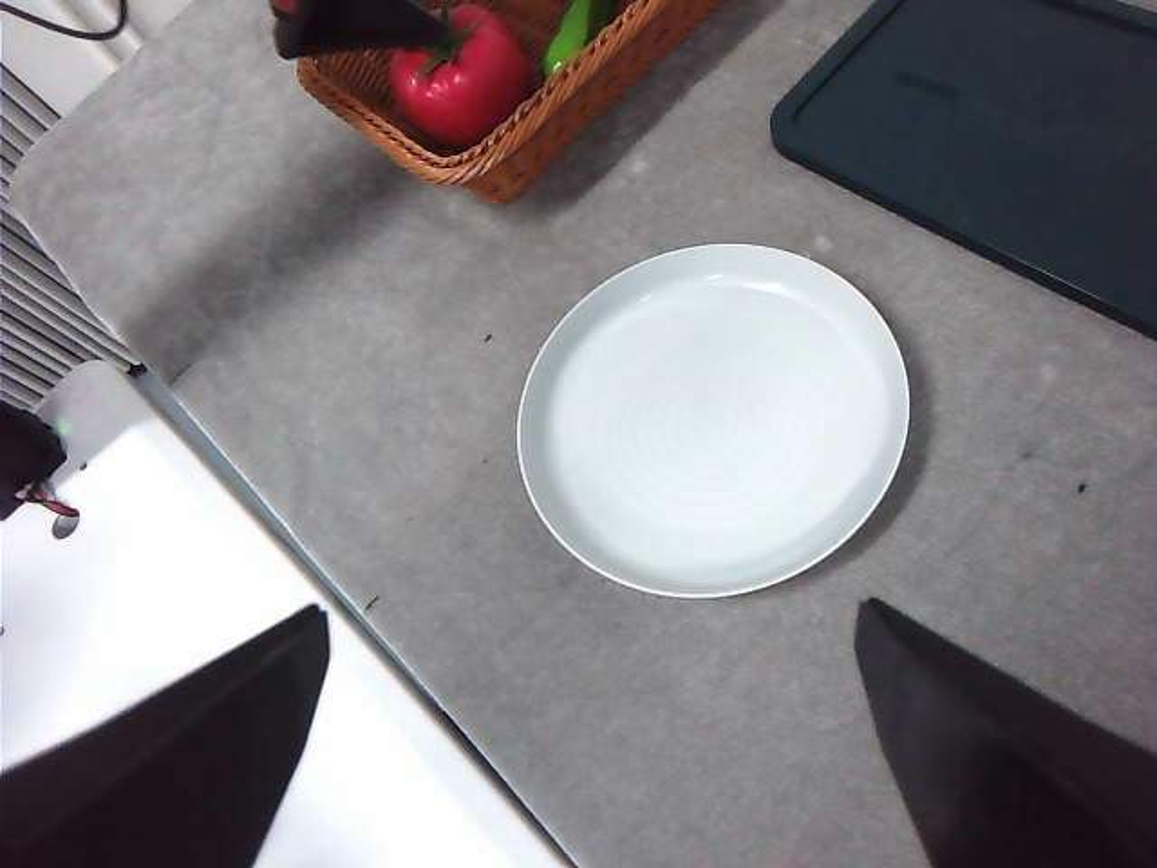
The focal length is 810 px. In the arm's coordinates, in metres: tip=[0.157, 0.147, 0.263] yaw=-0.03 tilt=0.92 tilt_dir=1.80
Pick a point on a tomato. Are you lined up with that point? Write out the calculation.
Tomato: at (461, 82)
Spot straight below the gripper: (784, 793)
Offset right in the image: about -0.136 m
Offset up in the image: about 0.376 m
Image right, in the arm's axes = (cos(yaw), sin(yaw)) = (cos(-0.03), sin(-0.03)) = (1.000, -0.030)
Image up, in the arm's axes = (-sin(yaw), cos(yaw)) = (0.030, 1.000)
Move = offset right * image right + offset up * image up = -0.136 * (1.000, -0.030) + 0.376 * (0.030, 1.000) = (-0.125, 0.380) m
Target = tip + move = (0.157, 0.147) + (-0.125, 0.380) = (0.032, 0.527) m
Length of the move = sqrt((-0.125)^2 + 0.380^2) = 0.400 m
Lined up (within 0.02 m)? 0.400 >= 0.02, so no
